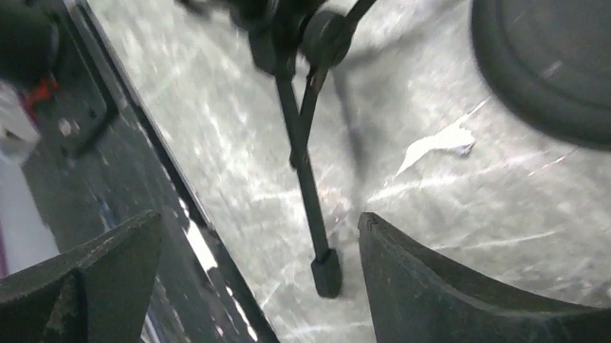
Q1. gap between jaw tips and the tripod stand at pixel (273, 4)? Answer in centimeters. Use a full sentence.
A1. The distance separating the tripod stand from the fingertips is 7.7 cm.

